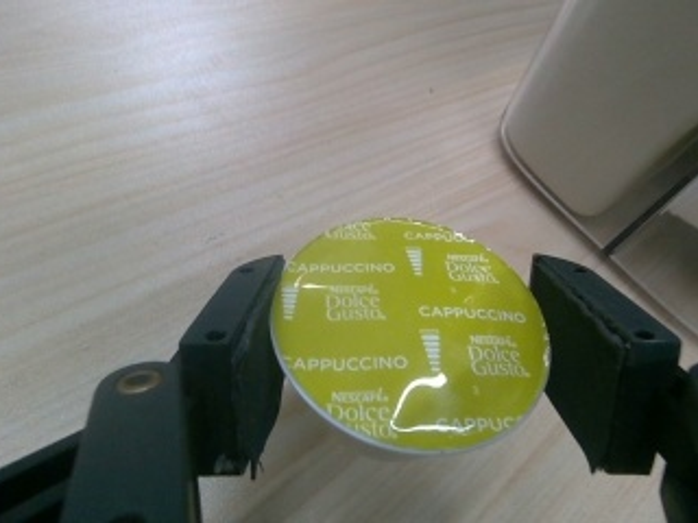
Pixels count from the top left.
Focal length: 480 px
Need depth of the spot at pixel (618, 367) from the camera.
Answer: roughly 67 millimeters
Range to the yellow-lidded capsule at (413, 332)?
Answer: roughly 77 millimeters
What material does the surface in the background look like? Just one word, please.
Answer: Wood
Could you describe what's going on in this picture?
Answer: A black two-fingered gripper is holding a round capsule with a shiny yellow-green lid printed with white Nescafé Dolce Gusto and cappuccino lettering. Below it is a pale surface with a wood-grain pattern. Part of a beige or grey object with rounded edges shows at the upper right.
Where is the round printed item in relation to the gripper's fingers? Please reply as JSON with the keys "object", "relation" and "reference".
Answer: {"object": "round printed item", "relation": "between", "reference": "gripper fingers"}
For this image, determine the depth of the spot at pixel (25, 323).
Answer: roughly 131 millimeters
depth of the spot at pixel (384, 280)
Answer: roughly 84 millimeters
